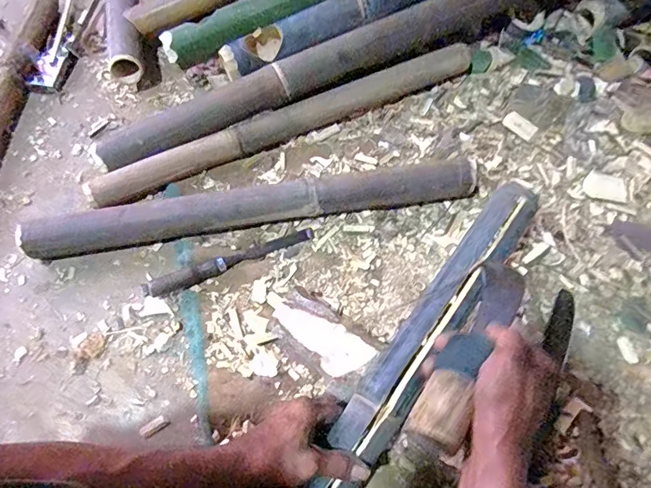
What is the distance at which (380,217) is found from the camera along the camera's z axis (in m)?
0.678

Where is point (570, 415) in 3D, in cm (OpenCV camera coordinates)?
(29.6, 21.0, 56.6)

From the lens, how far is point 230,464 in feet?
1.304

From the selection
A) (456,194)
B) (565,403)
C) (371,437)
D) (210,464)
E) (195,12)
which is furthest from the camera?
(195,12)

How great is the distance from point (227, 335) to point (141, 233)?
0.191 meters

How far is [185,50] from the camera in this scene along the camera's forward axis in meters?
0.713

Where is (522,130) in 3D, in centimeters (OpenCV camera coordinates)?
(31.8, -18.5, 75.2)

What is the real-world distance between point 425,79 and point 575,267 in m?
0.375

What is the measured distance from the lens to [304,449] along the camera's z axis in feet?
1.428

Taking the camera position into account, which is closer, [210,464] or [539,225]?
[210,464]

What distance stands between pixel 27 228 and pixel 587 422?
77.3 centimetres

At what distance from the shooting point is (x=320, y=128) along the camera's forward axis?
74.8 centimetres

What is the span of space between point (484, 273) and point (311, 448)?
0.882 feet

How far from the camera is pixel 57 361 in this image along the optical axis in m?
0.575

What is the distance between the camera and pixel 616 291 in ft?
2.130

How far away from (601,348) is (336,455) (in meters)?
0.395

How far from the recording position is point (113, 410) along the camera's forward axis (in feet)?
1.817

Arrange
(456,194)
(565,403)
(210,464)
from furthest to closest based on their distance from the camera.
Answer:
(456,194) > (565,403) > (210,464)

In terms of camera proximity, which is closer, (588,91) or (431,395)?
(431,395)

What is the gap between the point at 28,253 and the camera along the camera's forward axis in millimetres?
597

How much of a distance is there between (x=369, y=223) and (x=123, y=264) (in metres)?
0.372

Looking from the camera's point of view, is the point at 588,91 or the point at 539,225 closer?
the point at 539,225

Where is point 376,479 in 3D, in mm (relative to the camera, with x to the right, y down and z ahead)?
(59, 280, 533)
